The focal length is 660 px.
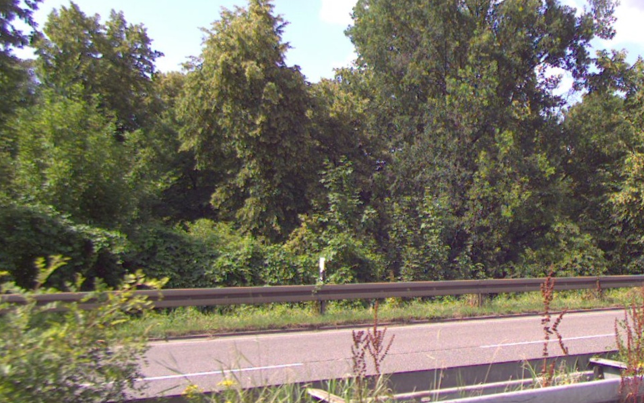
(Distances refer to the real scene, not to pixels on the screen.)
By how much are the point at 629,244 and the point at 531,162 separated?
5.95 meters

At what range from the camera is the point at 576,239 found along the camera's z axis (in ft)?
88.1

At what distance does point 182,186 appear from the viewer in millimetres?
35007

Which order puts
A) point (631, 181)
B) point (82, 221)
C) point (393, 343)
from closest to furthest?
point (393, 343) < point (82, 221) < point (631, 181)

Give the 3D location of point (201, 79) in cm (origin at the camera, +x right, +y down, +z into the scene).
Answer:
(-484, -484, 2873)

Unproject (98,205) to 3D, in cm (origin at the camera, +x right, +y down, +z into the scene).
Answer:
(-537, 12, 1723)

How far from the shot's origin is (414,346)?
966cm

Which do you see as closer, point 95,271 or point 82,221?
point 95,271

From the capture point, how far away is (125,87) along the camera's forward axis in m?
43.9

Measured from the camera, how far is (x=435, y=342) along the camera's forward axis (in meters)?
9.96

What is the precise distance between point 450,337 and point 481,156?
18.2m

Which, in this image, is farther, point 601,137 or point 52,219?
point 601,137

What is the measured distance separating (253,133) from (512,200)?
36.7 ft

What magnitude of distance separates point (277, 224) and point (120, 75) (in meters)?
20.6

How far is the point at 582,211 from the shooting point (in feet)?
97.4

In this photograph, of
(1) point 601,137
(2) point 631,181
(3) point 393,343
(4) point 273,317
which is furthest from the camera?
(1) point 601,137

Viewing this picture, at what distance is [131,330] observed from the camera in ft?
38.5

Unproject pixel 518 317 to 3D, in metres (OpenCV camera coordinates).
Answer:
(4.11, 2.33, 13.43)

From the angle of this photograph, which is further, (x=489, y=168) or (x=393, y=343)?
(x=489, y=168)

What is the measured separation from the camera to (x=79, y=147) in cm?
1699

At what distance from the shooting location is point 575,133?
30233 mm

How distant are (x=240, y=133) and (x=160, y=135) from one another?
761 cm

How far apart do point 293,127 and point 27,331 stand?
62.3 ft
